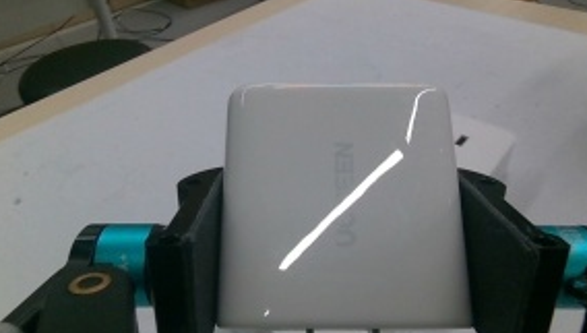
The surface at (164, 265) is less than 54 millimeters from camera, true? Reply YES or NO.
NO.

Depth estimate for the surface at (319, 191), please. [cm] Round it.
Close to 9 centimeters.

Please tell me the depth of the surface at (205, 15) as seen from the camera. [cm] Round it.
Its depth is about 240 centimeters.

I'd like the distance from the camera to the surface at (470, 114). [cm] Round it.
The depth is 38 centimeters.

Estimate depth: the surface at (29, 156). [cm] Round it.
I'd say 37 centimeters.

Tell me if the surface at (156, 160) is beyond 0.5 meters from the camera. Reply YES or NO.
NO.

